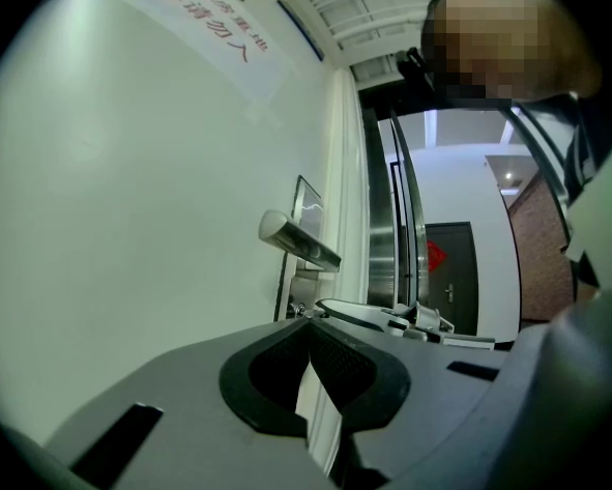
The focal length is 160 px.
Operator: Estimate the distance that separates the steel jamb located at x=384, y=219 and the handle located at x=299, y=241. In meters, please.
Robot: 0.601m
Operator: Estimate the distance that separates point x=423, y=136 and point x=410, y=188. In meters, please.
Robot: 3.526m
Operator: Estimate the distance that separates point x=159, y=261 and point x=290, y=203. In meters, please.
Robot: 0.165m
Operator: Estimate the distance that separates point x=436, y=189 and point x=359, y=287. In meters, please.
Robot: 3.674m
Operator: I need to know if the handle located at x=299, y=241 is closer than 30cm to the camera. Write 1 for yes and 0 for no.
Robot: 1
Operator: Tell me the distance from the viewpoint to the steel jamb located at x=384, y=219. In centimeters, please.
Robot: 60.3cm
